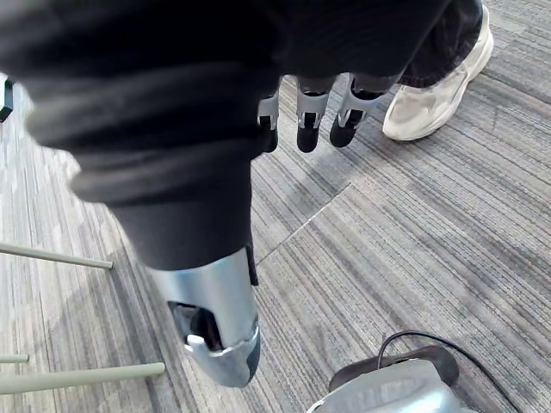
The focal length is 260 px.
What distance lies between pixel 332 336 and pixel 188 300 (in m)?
0.454

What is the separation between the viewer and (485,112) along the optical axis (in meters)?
0.476

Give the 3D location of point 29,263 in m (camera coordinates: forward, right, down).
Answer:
(0.980, -0.887, 0.180)

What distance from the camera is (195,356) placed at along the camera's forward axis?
7.9 centimetres

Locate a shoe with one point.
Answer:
(442, 83)

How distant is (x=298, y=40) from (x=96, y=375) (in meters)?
0.607

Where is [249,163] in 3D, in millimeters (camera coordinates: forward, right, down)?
(64, -4, -13)

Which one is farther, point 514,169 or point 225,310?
point 514,169

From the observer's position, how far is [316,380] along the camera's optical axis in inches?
17.64

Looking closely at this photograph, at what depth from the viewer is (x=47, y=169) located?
114.6 cm

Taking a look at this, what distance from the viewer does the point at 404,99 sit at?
21.55 inches

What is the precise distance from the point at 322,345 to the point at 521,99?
0.562 meters

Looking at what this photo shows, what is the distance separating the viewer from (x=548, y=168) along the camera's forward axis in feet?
1.330

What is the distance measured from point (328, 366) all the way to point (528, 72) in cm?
63.9

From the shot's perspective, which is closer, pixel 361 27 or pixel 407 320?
pixel 361 27

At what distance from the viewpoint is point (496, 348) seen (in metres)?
0.364

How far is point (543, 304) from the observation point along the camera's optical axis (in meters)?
0.357
